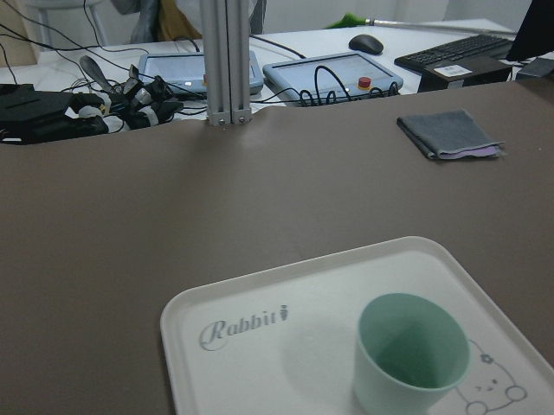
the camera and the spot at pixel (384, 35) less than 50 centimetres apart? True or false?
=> False.
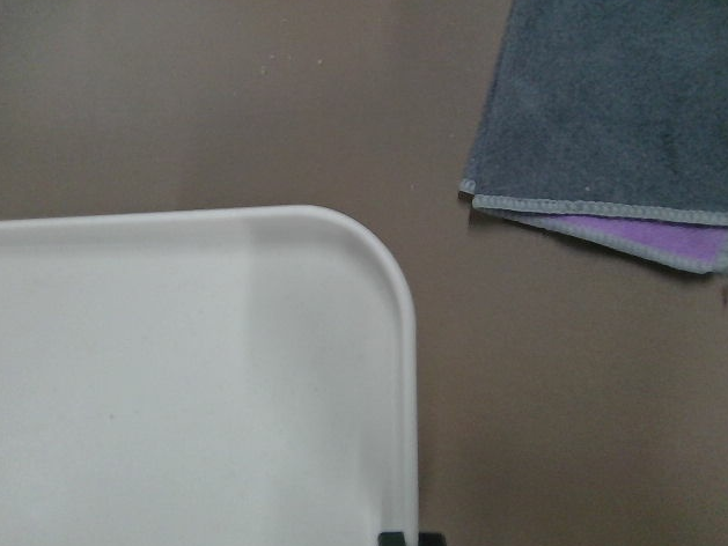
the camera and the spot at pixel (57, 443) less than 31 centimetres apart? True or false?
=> True.
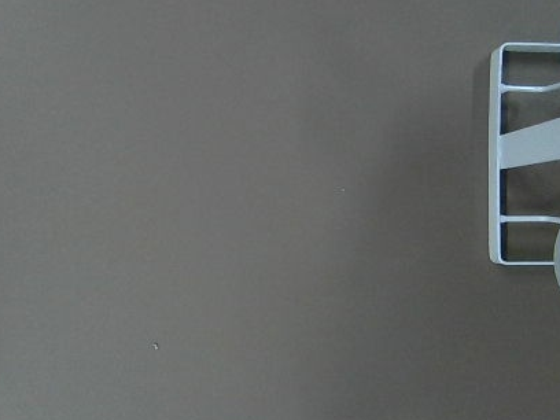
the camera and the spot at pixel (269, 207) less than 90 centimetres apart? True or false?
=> True.
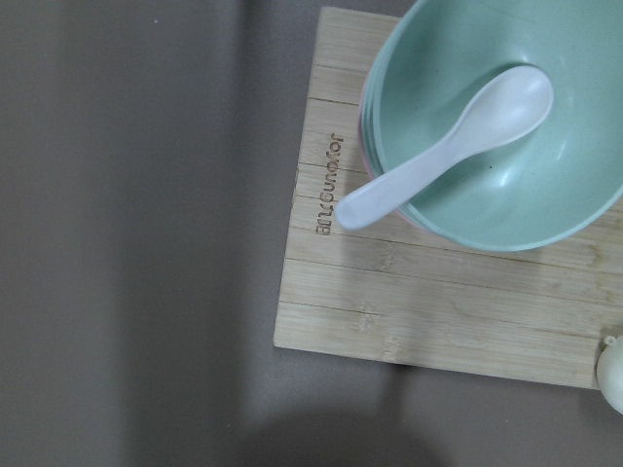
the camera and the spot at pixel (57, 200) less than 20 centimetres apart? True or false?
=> False.
